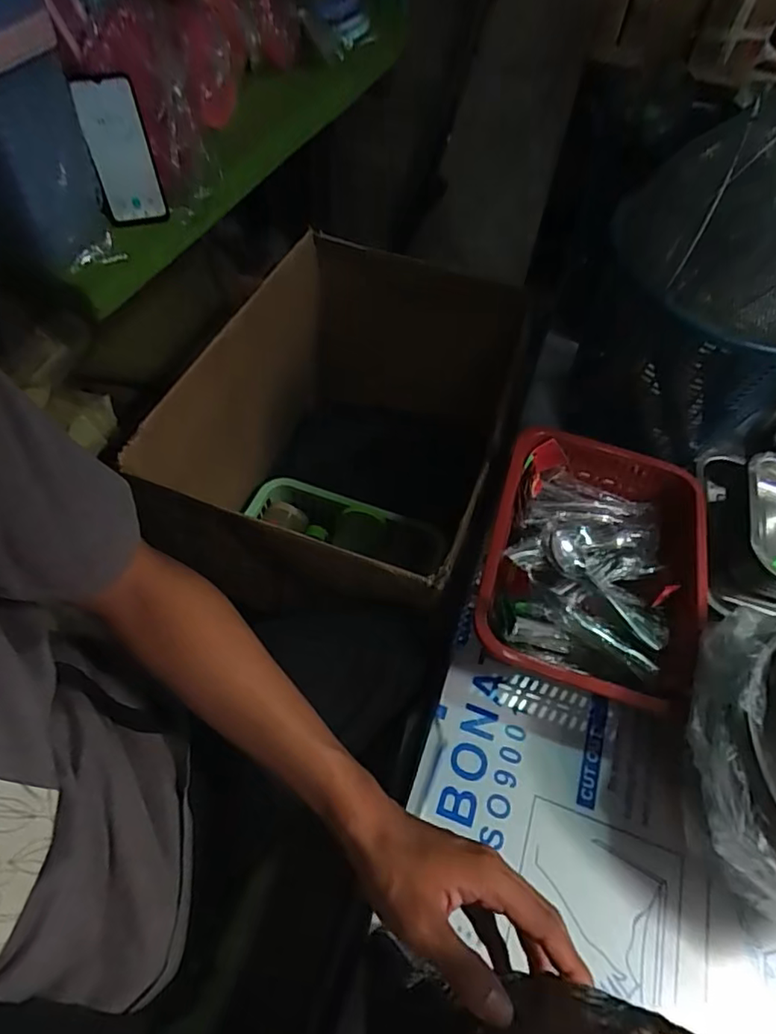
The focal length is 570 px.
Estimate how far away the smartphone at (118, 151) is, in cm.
66.3
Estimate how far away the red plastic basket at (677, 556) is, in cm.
70.3
